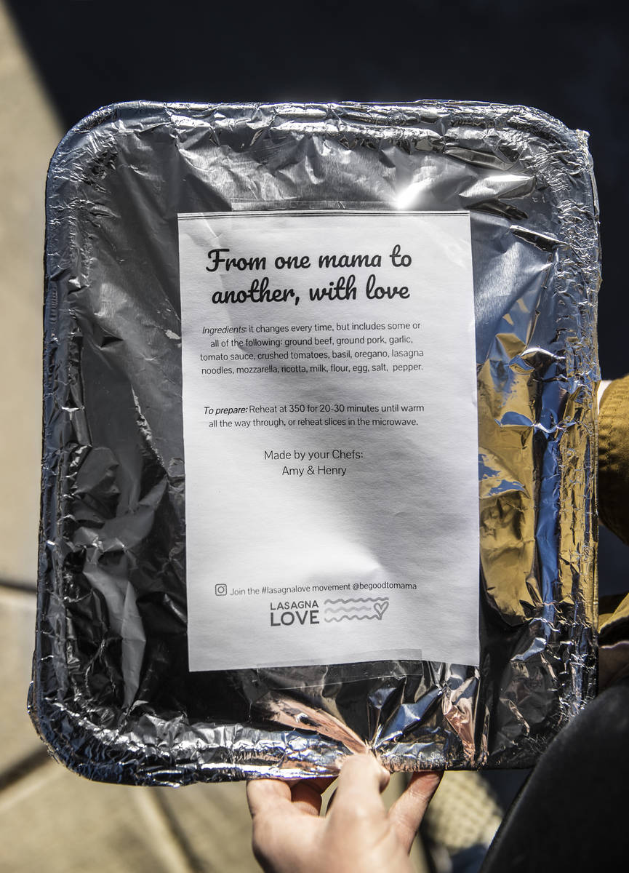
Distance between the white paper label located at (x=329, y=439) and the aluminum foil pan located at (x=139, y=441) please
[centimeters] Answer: They're about 9.0 cm apart.
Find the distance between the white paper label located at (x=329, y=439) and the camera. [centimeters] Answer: I'd estimate 35.8 cm.
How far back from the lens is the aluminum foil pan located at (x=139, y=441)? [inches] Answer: I'd say 14.0 in.
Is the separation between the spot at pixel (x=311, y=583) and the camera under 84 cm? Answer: yes
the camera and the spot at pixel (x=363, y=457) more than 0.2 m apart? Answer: yes
